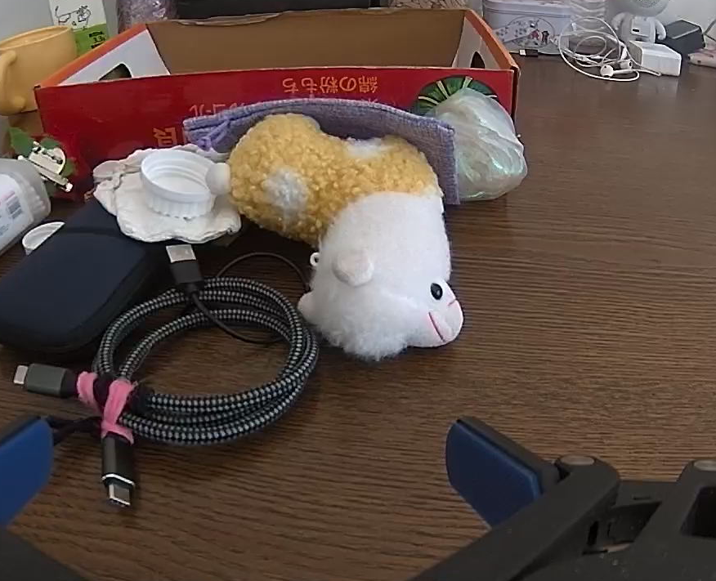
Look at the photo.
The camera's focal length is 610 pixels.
camera to the spot at (662,118) longer than camera to the spot at (273,346)?
Options: Yes | No
Yes
how far past the spot at (329,305) is the spot at (683,104), depth-wise
Options: 0.308 meters | 0.188 meters
0.308 meters
Camera-to-spot at (344,121) range?
Options: 0.287 meters | 0.174 meters
0.287 meters
